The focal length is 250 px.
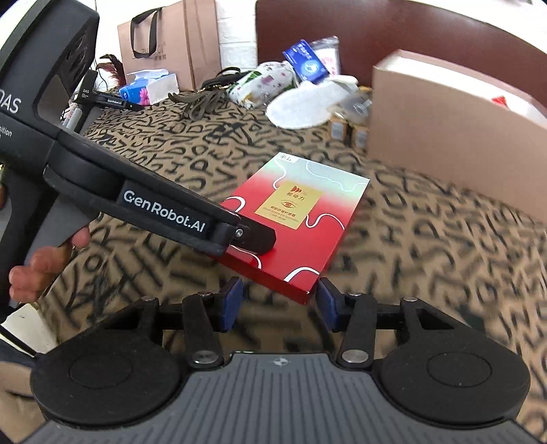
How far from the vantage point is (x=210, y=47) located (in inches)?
21.02

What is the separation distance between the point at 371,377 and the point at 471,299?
0.533ft

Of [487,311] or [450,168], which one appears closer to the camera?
[487,311]

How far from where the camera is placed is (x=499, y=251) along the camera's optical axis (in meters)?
0.180

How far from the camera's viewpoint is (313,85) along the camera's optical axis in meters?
0.382

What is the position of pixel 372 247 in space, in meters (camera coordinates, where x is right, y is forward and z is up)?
(0.073, 0.195, -0.020)

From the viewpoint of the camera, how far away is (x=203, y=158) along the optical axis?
0.304m

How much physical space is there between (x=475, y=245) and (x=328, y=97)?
0.308 meters

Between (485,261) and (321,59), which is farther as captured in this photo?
(321,59)

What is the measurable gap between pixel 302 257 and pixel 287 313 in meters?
0.041

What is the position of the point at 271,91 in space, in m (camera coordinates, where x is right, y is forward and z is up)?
(-0.017, 0.439, 0.248)

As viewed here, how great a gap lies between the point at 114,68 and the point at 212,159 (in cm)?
73.4

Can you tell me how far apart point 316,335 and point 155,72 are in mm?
648

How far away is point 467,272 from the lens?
6.63 inches

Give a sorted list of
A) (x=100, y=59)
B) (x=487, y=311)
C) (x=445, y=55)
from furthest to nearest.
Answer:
(x=100, y=59) > (x=445, y=55) > (x=487, y=311)

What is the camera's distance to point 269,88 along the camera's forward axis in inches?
17.06

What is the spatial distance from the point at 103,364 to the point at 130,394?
0.014 metres

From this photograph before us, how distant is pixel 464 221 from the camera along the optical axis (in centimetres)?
21.2

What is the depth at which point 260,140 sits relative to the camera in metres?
0.331

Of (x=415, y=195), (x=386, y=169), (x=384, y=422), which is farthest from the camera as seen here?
(x=386, y=169)

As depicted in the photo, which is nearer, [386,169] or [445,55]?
[386,169]

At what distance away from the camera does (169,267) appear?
183mm

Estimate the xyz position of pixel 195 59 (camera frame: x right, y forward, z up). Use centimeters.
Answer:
(-21.0, 51.0, 40.3)
